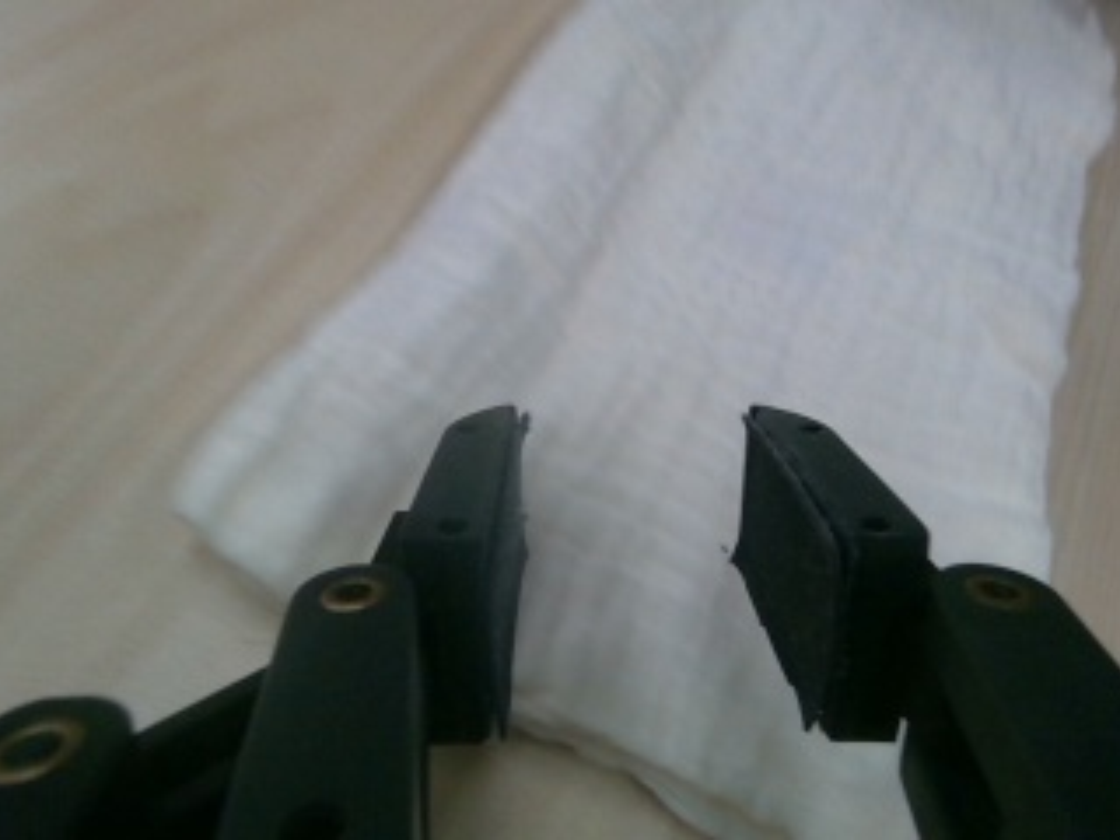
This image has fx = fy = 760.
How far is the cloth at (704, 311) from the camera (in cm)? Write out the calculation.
True size ≈ 15.4 cm
Edge pixels: (454, 171), (1040, 500)
Size in pixels = sqrt((1040 - 454)^2 + (500 - 171)^2) = 672 px
Distance = focal length * true size / size in pixels = 760 * 15.4 / 672 = 17.4 cm
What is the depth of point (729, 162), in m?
0.20
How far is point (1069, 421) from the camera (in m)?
0.18
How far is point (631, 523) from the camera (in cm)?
14.5
